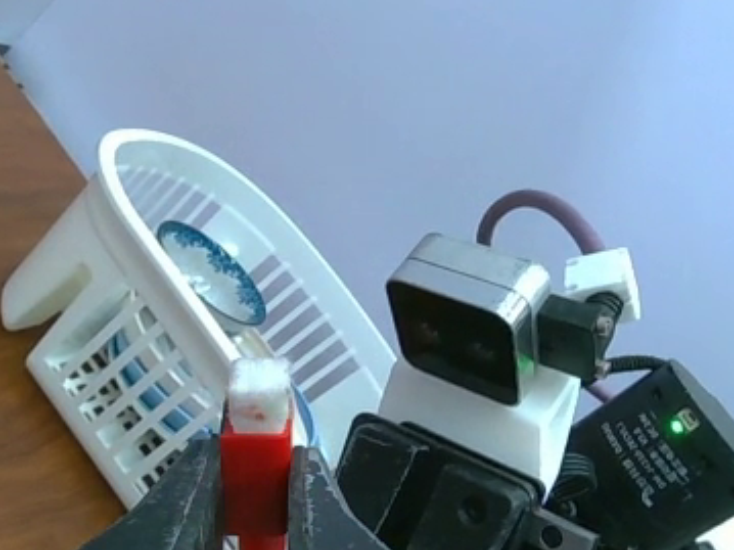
the surface at (54, 303) observed depth:
22.3 inches
farther of the surface at (133, 189) and the surface at (600, 277):
The surface at (133, 189)
depth excess of the surface at (671, 101) over the surface at (430, 446):
21.8 inches
